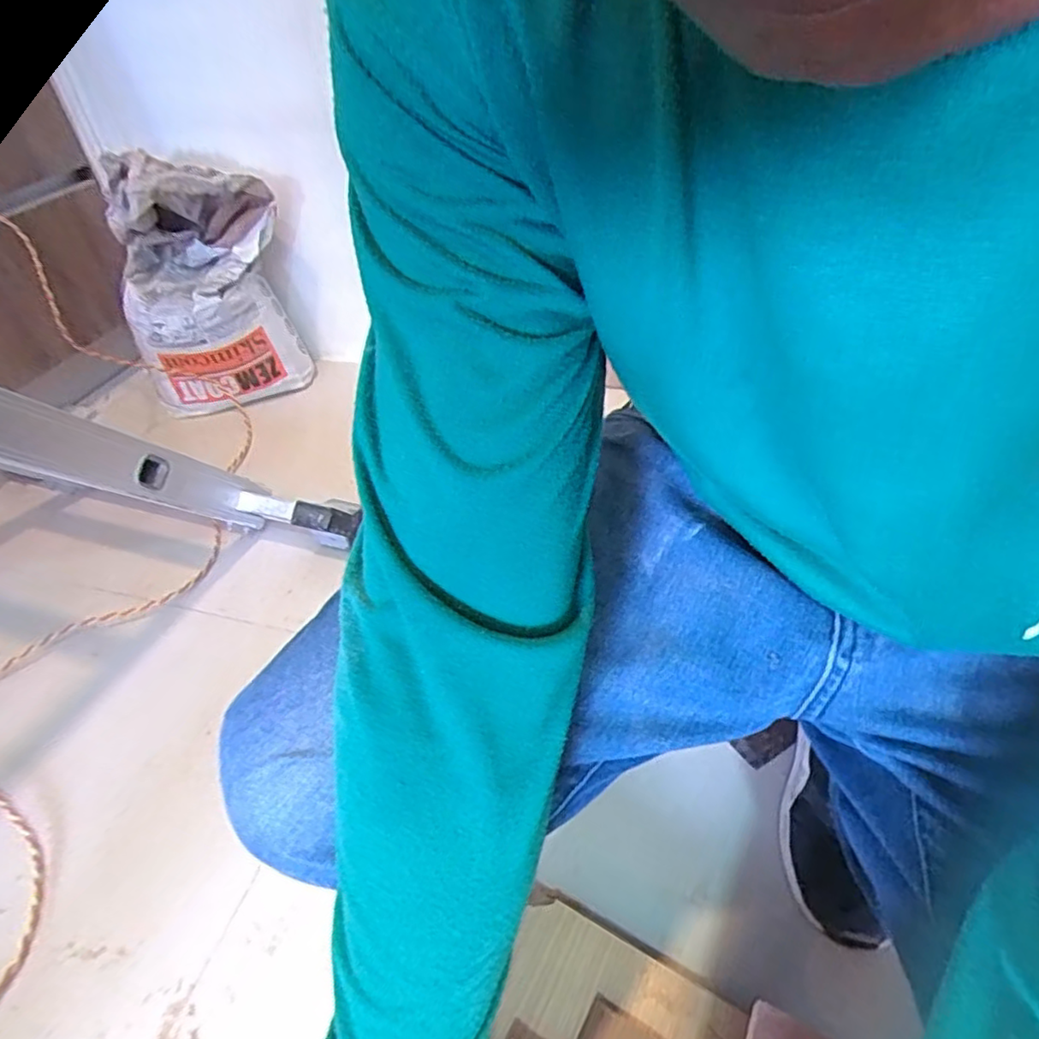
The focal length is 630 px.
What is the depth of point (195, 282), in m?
0.914
